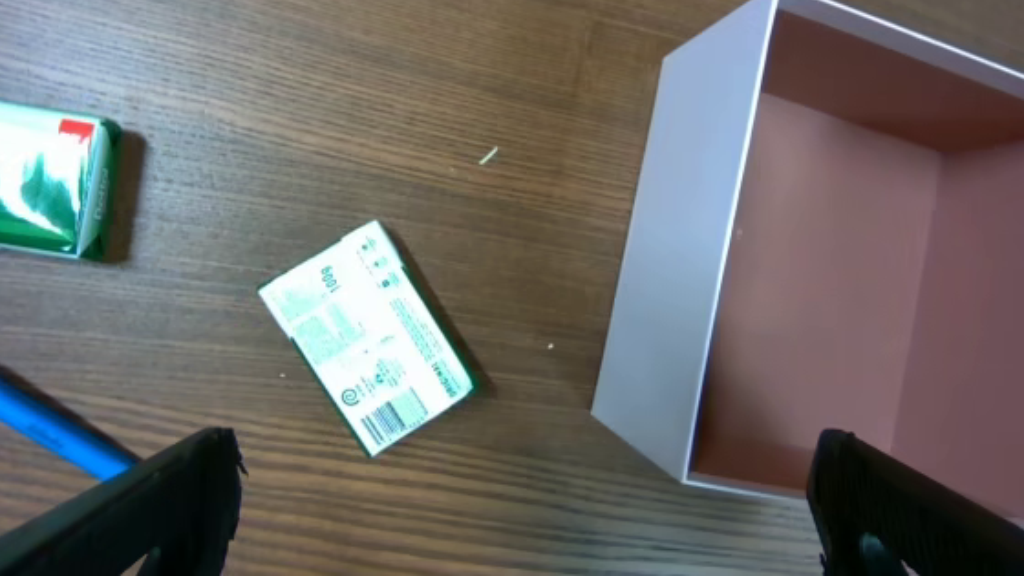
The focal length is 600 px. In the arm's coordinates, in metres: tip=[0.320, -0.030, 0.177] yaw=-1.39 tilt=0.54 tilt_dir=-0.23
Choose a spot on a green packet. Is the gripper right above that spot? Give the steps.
Green packet: at (28, 156)
Where the gripper would land: (437, 337)
Error right in the picture ≈ -0.154 m
Error up in the picture ≈ 0.070 m
Picture right, in the arm's axes = (cos(yaw), sin(yaw)) = (cos(-1.39), sin(-1.39)) = (0.180, -0.984)
Picture up, in the arm's axes = (-sin(yaw), cos(yaw)) = (0.984, 0.180)
Move = error right × picture right + error up × picture up = -0.154 × (0.180, -0.984) + 0.070 × (0.984, 0.180) = (0.041, 0.164) m
Target = tip + move = (0.320, -0.030) + (0.041, 0.164) = (0.361, 0.134) m
Length of the move = √(0.041² + 0.164²) = 0.169 m
Lined up (within 0.02 m)? 0.169 ≥ 0.02, so no
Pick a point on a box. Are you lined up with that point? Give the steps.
Box: at (869, 247)
Where the gripper would land: (437, 337)
Error right in the picture ≈ 0.248 m
Error up in the picture ≈ 0.044 m
Picture right, in the arm's axes = (cos(yaw), sin(yaw)) = (cos(-1.39), sin(-1.39)) = (0.180, -0.984)
Picture up, in the arm's axes = (-sin(yaw), cos(yaw)) = (0.984, 0.180)
Move = error right × picture right + error up × picture up = 0.248 × (0.180, -0.984) + 0.044 × (0.984, 0.180) = (0.088, -0.236) m
Target = tip + move = (0.320, -0.030) + (0.088, -0.236) = (0.408, -0.266) m
Length of the move = √(0.088² + (-0.236)²) = 0.252 m
Lined up (within 0.02 m)? 0.252 ≥ 0.02, so no
